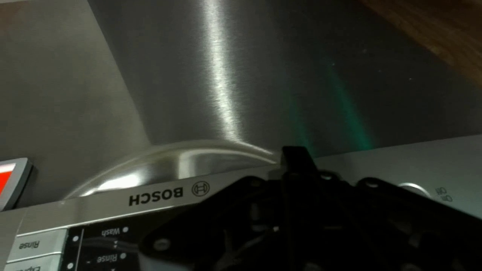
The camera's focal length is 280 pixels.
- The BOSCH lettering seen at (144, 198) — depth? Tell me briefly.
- Maybe 17.6 cm.
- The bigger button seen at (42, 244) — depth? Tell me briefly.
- Maybe 15.9 cm.
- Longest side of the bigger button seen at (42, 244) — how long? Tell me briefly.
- Approximately 3.0 cm.
